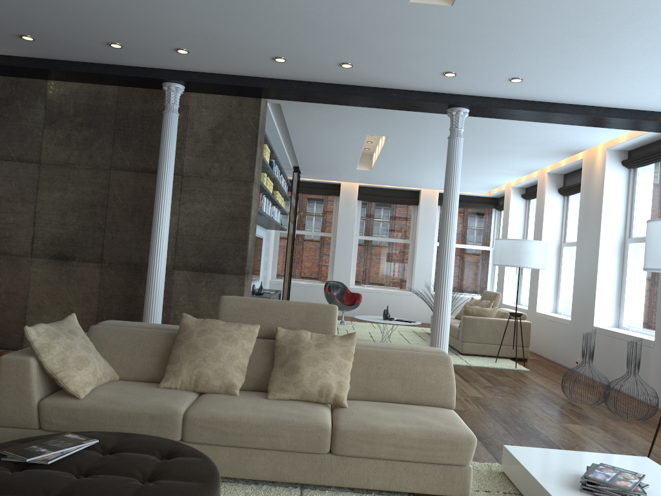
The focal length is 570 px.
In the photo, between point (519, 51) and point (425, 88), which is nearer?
point (519, 51)

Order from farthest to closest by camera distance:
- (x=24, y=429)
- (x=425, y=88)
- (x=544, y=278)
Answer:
(x=544, y=278), (x=425, y=88), (x=24, y=429)

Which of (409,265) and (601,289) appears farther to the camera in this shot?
(409,265)

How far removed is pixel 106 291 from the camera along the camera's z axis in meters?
6.09

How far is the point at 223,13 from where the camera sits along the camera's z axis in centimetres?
425

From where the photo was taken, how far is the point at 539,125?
21.8ft

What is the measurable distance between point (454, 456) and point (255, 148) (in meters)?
4.06

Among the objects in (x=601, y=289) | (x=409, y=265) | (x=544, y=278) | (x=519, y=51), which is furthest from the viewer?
(x=409, y=265)

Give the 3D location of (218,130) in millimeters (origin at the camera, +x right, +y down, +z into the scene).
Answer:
(-1199, -1261, 6129)

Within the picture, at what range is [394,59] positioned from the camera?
491 cm

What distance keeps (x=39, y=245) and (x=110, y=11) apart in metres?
2.84

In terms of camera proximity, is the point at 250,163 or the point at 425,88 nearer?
the point at 425,88

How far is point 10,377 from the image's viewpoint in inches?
119

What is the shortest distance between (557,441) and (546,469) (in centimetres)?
138

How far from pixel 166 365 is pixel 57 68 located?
372 centimetres

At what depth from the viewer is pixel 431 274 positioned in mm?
12896

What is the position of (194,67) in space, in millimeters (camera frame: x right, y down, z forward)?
(-1325, -1759, 5581)

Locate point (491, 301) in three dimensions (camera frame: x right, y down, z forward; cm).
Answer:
(259, 86, 920)

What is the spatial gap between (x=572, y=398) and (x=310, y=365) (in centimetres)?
387

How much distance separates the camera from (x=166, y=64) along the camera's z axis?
18.2 ft

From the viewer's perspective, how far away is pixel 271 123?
7.68 meters

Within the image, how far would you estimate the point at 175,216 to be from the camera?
20.0ft

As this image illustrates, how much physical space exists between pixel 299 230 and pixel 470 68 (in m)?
8.59
